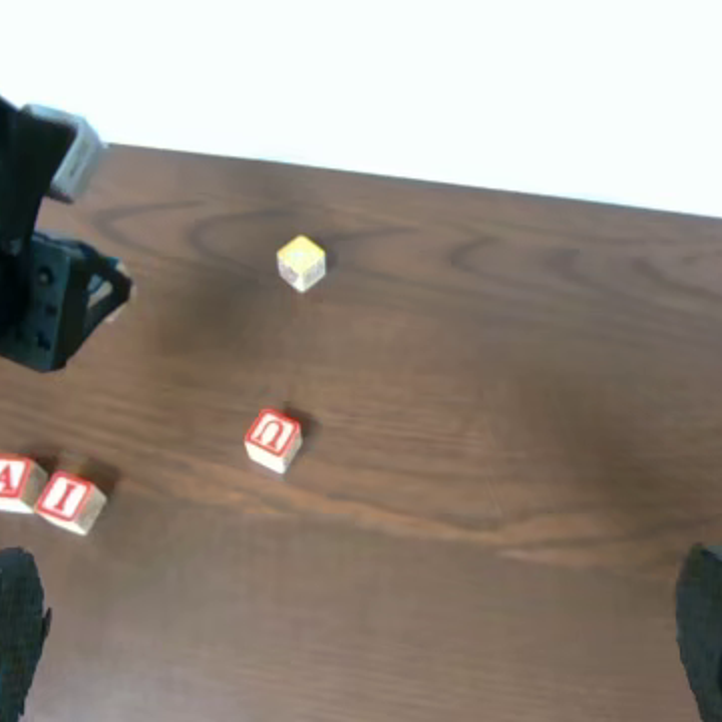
Prompt: In this picture, the white block at (15, 480) is left of the gripper or right? Tell me briefly.
Response: Left, as far as I can tell.

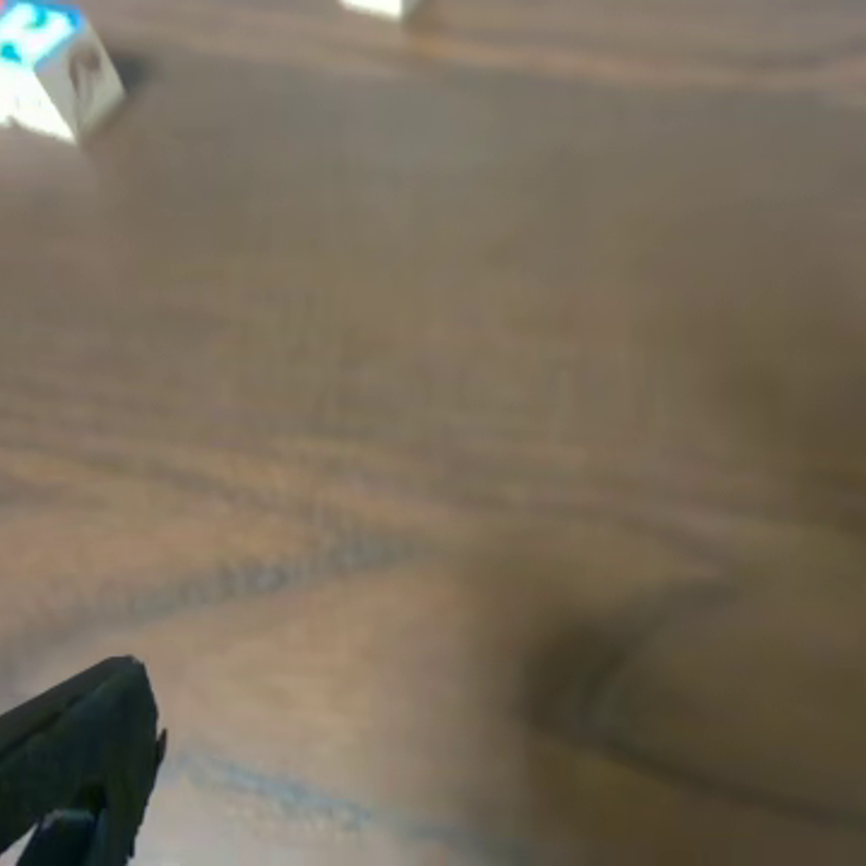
Prompt: In this picture, the block at (37, 51) is left of the gripper or right? Tell me briefly.
Response: Left, as far as I can tell.

